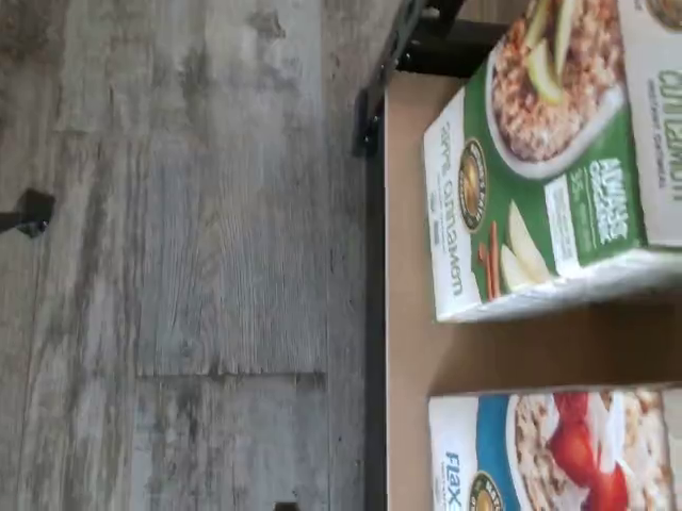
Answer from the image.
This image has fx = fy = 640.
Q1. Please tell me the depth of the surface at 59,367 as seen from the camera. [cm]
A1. 44.1

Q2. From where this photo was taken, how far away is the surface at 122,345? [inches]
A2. 17.7

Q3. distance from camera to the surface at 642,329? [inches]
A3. 17.1

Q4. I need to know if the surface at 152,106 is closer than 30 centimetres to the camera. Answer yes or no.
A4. no

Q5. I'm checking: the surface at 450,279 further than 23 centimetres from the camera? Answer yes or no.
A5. yes

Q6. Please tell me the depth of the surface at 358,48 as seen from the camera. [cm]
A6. 53.5

